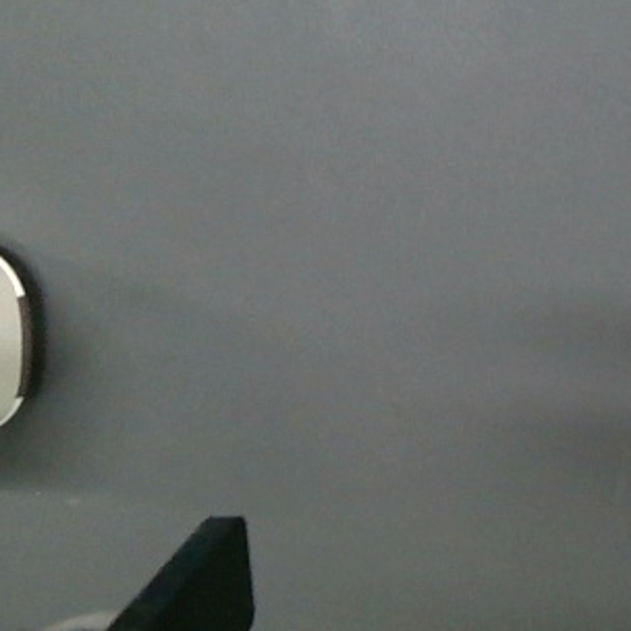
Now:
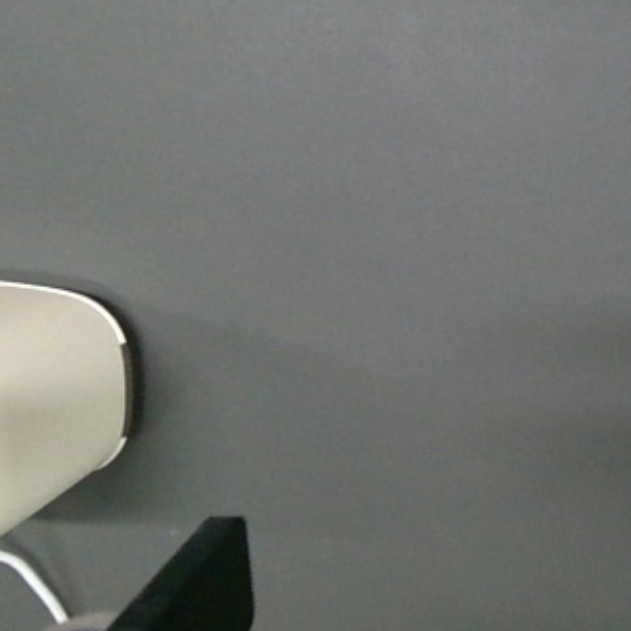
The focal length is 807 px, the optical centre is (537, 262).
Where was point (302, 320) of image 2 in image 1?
[218, 281]
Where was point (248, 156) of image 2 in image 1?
[164, 100]
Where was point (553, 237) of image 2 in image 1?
[490, 206]
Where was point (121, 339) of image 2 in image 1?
[19, 291]
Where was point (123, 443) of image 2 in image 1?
[18, 404]
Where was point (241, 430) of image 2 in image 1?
[149, 396]
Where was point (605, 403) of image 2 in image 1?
[538, 385]
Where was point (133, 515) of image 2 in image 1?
[30, 481]
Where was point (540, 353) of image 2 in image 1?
[472, 329]
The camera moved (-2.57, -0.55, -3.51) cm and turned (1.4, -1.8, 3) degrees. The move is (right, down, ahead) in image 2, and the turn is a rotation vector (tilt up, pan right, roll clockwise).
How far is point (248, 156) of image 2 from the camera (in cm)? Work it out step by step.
Same point in image 1: (164, 100)
Lens distortion: small
Without the rotation = (164, 100) rotated by (-1.4, 1.8, -3) degrees = (189, 141)
Shift in x = 189 - 248 = -59 px
Pixels from centre = 189 - 537 = -348 px
Depth = (focal length * move right - pixels from centre * move ahead) / shift = (807 * (-2.57) - (-348) * (-3.51)) / (-59) = (-2073.99 - 1221.48) / (-59) = -3295.47 / (-59) = 55.9 cm
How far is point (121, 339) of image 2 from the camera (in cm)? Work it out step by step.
Same point in image 1: (19, 291)
Lens distortion: too large to triangulate
Estimated depth ≈ 56.2 cm
